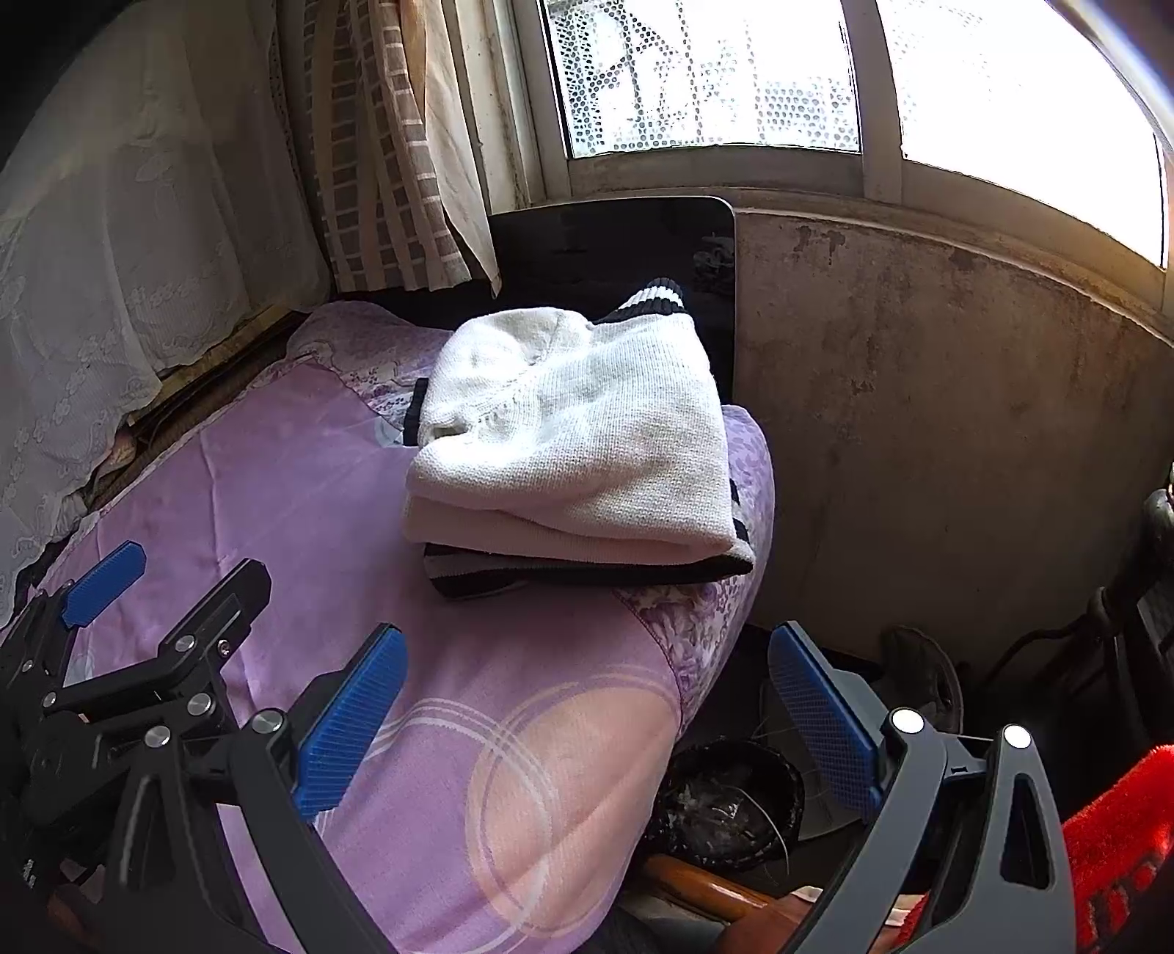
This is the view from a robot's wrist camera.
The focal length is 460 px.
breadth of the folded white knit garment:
15.9 cm.
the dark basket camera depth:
60.0 cm.
